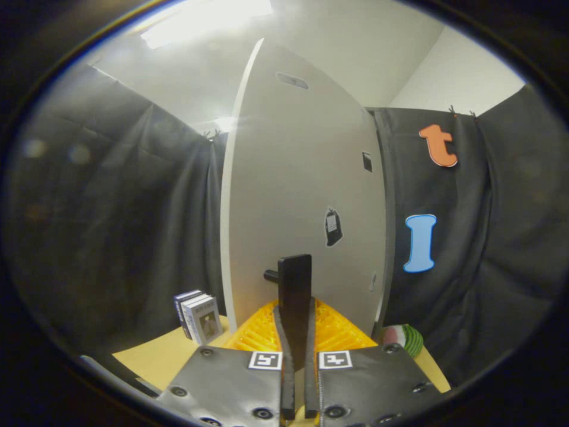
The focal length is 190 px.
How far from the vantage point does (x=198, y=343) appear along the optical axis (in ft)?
1.896

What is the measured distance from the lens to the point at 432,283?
0.671 m

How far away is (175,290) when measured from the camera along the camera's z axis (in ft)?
2.666

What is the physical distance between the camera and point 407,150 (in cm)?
76.5

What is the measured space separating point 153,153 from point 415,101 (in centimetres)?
216.1

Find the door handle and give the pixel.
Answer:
(294, 282)

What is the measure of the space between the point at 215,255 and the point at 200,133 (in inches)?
36.81

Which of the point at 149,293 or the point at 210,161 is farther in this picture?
the point at 210,161

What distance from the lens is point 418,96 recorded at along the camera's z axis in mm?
1176

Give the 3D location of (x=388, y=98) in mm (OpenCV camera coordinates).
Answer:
(1250, -1681, 1761)

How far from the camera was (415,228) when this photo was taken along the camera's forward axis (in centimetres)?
74.2

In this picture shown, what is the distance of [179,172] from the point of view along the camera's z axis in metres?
0.937

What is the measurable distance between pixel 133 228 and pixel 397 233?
47.16 inches

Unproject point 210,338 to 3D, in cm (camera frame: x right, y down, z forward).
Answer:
(-34.1, 61.5, 62.9)

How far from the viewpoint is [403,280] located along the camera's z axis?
748 millimetres

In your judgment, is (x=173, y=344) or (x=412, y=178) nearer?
(x=173, y=344)

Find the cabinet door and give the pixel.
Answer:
(301, 196)

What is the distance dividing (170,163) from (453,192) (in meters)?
1.411
